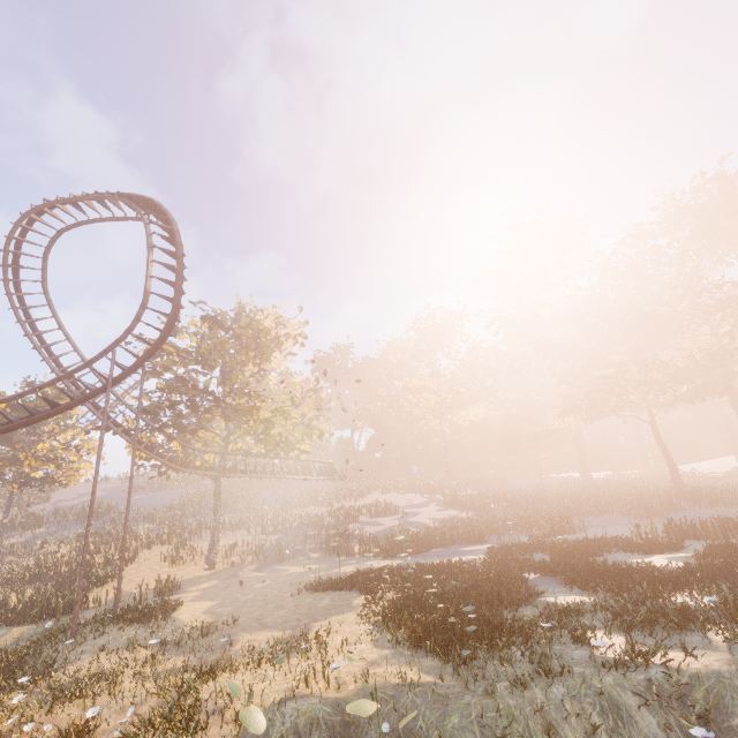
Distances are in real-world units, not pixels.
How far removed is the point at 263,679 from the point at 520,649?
570 cm

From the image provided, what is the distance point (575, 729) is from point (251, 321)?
94.4 feet

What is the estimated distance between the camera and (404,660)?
8.16 m

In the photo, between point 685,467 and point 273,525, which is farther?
point 685,467

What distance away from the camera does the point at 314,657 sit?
9.34 meters

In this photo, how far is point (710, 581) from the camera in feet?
35.0

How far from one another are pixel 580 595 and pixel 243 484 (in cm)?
5938

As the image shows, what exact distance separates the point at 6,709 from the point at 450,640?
1146 cm

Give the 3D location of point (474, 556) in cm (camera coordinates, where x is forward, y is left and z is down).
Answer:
(2123, -607, 1078)

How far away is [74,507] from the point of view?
49.8 m

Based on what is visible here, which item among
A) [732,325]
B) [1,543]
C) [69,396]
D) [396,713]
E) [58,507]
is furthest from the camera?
[58,507]

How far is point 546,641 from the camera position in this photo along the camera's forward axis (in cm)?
755

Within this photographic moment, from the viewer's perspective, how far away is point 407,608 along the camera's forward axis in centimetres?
1123

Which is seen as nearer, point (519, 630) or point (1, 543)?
point (519, 630)

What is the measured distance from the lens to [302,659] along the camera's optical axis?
9.47 metres

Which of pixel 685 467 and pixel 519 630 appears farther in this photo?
pixel 685 467

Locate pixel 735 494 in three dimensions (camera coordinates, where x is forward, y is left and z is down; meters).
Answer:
(30.62, -30.39, 10.38)

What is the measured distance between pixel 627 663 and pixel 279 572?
69.7 feet

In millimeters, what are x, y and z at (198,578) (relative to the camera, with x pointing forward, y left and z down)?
(24359, 11228, 13816)

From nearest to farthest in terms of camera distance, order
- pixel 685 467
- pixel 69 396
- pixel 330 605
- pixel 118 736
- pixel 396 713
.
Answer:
1. pixel 396 713
2. pixel 118 736
3. pixel 330 605
4. pixel 69 396
5. pixel 685 467

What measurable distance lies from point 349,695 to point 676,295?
49.6 m

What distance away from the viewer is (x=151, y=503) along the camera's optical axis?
5088 cm

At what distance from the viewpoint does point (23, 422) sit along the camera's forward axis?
17438 mm
